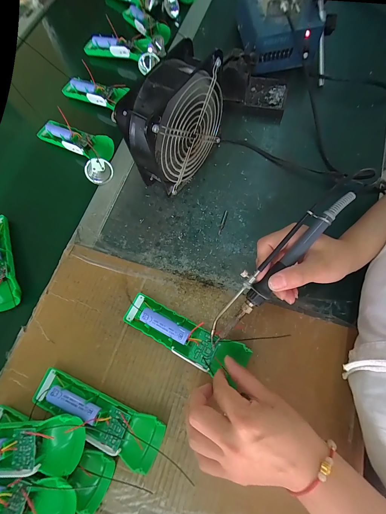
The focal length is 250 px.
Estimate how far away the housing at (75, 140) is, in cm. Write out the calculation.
Edges: (38, 131), (114, 152)
Actual span across the view: about 13.9 cm
Span in the image = sqrt((114 - 38)^2 + (152 - 131)^2) = 79 px
Depth = focal length * actual span / span in the image = 250 * 13.9 / 79 = 44.0 cm
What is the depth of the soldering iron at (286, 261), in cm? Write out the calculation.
Edges: (210, 332), (356, 195)
Actual span across the view: about 21.0 cm
Span in the image = sqrt((356 - 210)^2 + (332 - 195)^2) = 200 px
Depth = focal length * actual span / span in the image = 250 * 21.0 / 200 = 26.2 cm
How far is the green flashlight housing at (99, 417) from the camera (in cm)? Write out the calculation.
Edges: (36, 390), (158, 451)
Actual span across the view: about 15.6 cm
Span in the image = sqrt((158 - 36)^2 + (451 - 390)^2) = 136 px
Depth = focal length * actual span / span in the image = 250 * 15.6 / 136 = 28.7 cm
